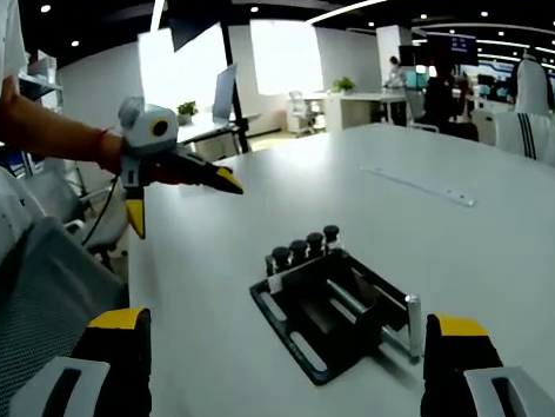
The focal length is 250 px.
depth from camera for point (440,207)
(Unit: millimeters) 399mm
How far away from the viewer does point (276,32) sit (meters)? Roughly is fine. 4.25m
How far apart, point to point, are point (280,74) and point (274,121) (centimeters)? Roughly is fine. 102cm
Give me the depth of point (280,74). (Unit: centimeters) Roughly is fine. 463cm
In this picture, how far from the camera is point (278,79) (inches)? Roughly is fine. 182in
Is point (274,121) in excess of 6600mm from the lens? No
